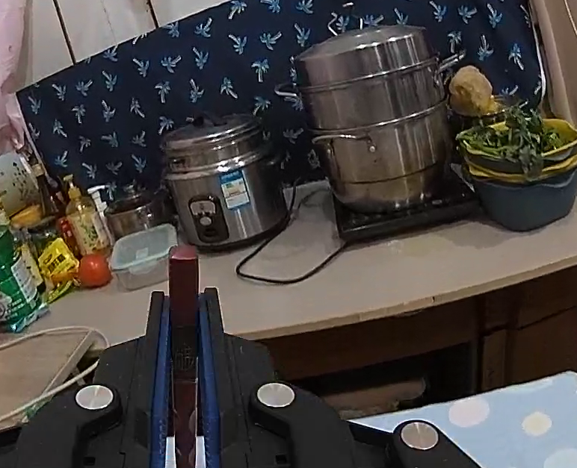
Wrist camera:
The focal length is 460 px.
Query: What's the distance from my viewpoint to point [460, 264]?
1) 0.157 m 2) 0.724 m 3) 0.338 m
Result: 2
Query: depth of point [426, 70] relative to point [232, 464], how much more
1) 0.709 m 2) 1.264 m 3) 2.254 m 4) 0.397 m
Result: 1
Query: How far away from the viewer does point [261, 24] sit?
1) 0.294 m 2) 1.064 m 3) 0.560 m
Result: 2
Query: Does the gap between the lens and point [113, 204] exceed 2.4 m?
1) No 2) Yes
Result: 1
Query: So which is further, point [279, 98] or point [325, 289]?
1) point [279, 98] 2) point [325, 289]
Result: 1
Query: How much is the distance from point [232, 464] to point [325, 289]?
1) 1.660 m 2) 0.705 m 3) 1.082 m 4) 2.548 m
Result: 2
